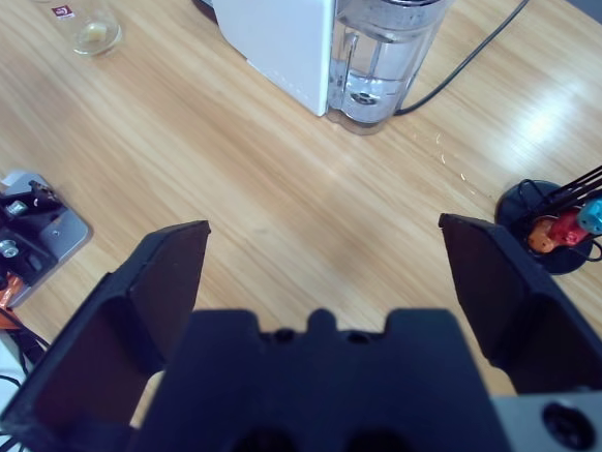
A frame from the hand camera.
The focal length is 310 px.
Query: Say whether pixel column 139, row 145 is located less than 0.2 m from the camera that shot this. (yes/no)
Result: no
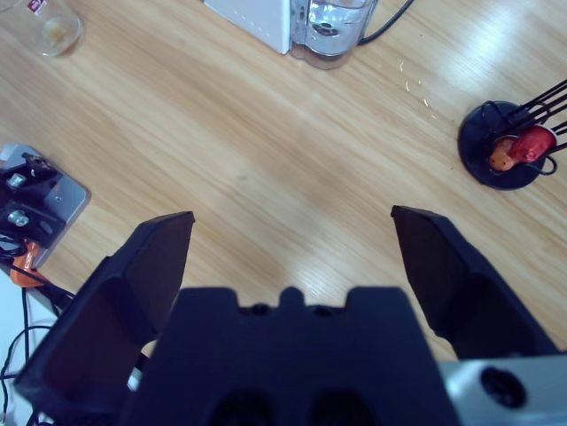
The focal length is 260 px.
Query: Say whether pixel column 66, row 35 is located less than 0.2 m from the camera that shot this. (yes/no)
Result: no
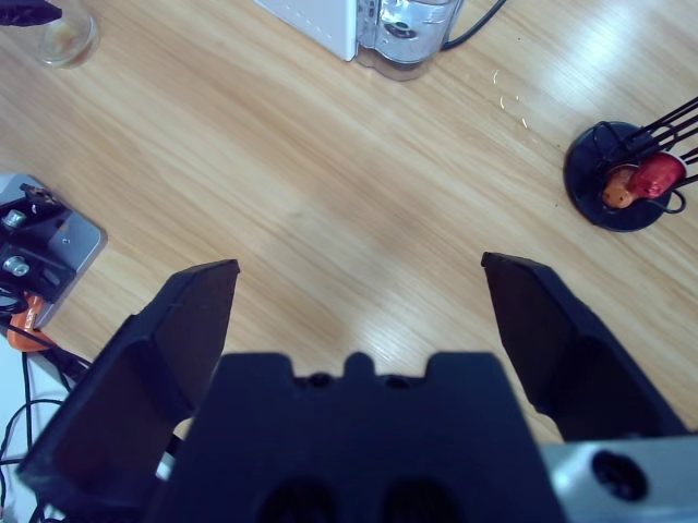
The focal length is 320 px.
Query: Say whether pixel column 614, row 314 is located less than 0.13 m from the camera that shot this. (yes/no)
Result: no
